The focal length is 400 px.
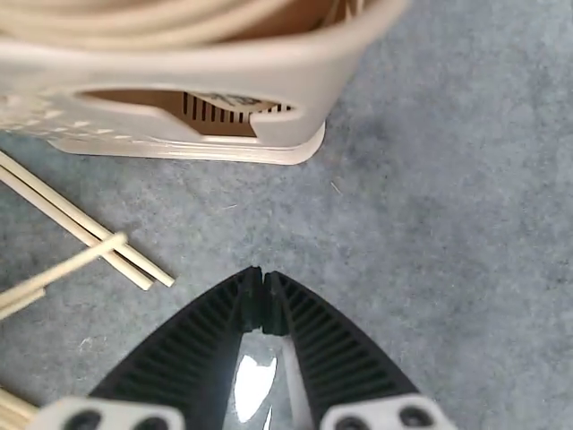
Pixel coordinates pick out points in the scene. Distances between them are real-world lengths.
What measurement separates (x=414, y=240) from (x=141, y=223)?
0.468ft

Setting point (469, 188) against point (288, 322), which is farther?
point (469, 188)

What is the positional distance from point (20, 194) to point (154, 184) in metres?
0.070

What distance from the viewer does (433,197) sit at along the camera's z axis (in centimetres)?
21.1

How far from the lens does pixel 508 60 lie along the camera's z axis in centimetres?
20.9

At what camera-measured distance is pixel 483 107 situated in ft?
0.688

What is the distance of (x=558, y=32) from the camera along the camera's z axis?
0.209m

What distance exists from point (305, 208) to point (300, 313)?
0.106m

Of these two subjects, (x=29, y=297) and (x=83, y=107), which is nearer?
(x=83, y=107)

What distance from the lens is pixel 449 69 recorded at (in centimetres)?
20.9

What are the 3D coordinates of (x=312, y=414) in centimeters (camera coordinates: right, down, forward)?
(0.3, 3.8, 7.7)

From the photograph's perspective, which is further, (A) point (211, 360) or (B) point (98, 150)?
(B) point (98, 150)

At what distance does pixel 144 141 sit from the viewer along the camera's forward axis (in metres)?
0.188

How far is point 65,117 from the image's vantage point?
118 millimetres

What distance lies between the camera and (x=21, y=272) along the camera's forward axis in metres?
0.212

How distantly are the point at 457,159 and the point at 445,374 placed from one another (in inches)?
4.47

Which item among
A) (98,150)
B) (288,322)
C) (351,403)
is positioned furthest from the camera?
(98,150)

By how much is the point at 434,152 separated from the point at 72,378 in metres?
0.224

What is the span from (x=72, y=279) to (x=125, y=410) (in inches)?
6.45

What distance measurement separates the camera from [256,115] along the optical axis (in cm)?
10.6

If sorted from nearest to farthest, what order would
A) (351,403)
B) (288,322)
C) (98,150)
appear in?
(351,403)
(288,322)
(98,150)

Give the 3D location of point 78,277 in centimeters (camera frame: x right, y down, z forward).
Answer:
(-11.3, 3.2, 21.2)

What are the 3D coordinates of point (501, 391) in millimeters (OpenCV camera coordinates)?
(109, 93, 214)
